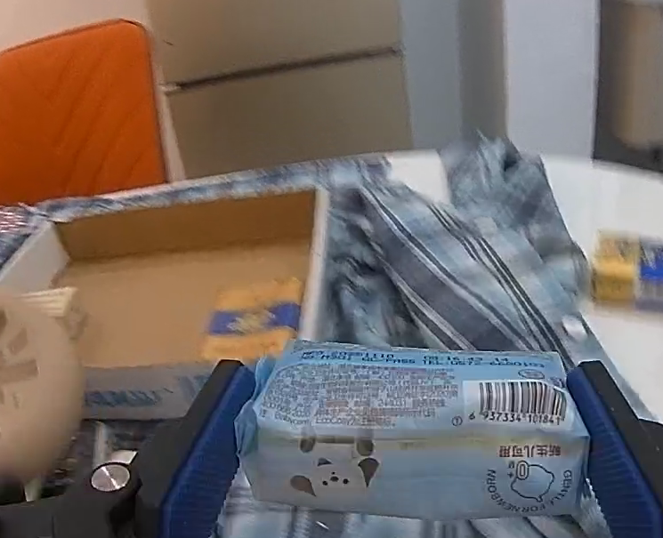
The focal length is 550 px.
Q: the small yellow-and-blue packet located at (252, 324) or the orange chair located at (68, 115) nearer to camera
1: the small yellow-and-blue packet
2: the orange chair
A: 1
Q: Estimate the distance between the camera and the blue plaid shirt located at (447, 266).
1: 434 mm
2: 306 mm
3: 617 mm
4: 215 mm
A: 2
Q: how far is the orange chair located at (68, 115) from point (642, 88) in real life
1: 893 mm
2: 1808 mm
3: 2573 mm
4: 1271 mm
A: 4
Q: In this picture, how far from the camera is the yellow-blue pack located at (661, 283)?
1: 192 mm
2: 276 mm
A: 2
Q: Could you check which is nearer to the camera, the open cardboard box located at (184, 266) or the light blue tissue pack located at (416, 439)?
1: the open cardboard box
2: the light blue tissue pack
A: 2
